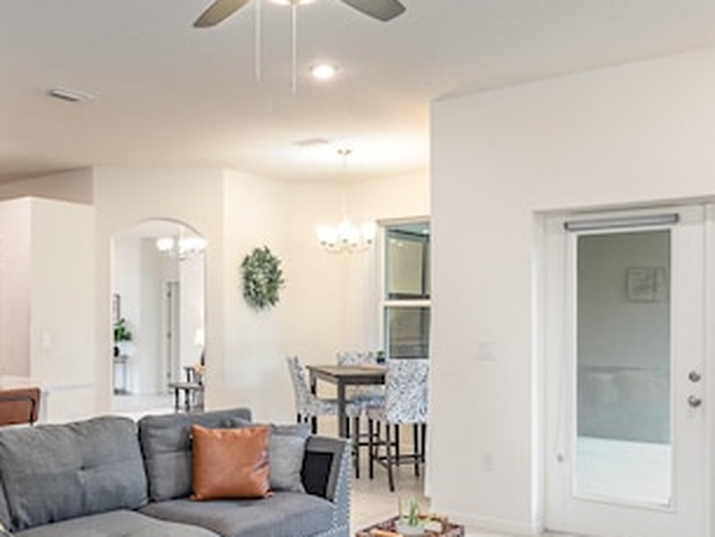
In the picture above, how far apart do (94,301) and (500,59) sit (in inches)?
175

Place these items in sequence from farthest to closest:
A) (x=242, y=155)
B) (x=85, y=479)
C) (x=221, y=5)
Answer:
(x=242, y=155)
(x=85, y=479)
(x=221, y=5)

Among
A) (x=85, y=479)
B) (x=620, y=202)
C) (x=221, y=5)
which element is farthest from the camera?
(x=620, y=202)

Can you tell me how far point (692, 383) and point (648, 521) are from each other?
33.5 inches

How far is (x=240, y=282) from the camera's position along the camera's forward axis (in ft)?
25.9

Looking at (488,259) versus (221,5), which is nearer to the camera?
(221,5)

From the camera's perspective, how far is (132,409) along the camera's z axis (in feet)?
37.4

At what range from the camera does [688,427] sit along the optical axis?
498 cm

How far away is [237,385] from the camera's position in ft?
25.8

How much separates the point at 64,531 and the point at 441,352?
9.69 ft

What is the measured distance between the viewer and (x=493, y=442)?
5.41 metres

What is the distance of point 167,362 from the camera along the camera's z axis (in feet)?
44.3

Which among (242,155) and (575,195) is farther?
(242,155)

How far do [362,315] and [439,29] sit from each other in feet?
14.4

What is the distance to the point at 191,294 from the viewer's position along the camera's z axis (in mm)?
13321

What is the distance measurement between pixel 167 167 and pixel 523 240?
3762mm

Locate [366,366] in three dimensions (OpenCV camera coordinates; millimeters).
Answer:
(65, 861, 7289)

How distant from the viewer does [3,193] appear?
8.45 m

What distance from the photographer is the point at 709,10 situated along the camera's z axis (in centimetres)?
432

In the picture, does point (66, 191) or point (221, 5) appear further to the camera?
point (66, 191)

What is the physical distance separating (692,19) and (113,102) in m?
3.39

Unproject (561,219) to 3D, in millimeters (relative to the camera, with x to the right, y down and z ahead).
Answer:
(1228, -283, 5432)

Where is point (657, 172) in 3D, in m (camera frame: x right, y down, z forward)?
(1.63, -0.51, 4.99)
